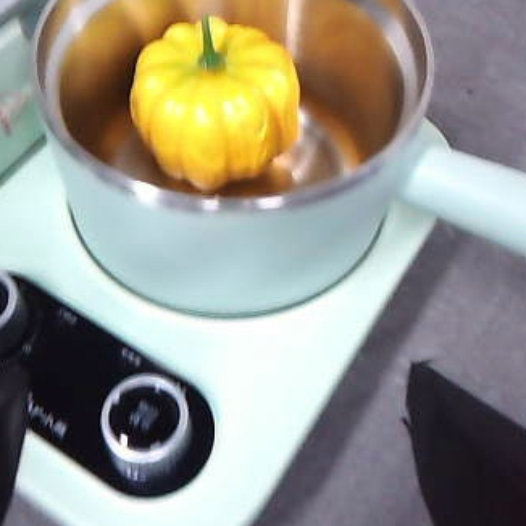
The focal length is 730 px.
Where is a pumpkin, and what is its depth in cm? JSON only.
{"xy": [217, 102], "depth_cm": 31.6}
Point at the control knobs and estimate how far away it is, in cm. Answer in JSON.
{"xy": [146, 418], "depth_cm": 26.8}
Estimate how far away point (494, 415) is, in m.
0.10
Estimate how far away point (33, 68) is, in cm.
27.5
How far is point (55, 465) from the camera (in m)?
0.28
